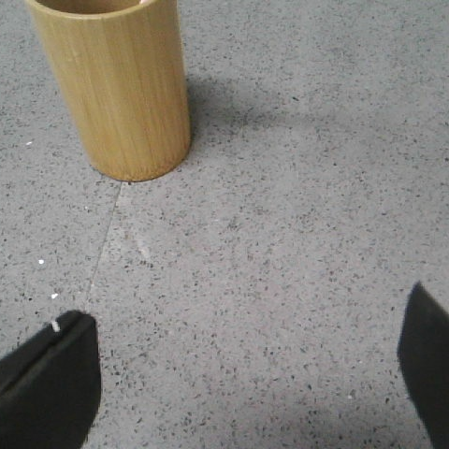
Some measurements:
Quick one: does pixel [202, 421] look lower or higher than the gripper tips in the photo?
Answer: lower
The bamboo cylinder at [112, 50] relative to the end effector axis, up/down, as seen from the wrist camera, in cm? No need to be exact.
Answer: up by 7
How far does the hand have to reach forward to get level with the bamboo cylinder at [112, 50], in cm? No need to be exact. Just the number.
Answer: 16
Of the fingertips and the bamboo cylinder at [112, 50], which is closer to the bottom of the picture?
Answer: the fingertips
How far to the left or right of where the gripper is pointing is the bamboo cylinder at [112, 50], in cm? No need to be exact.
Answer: left by 7
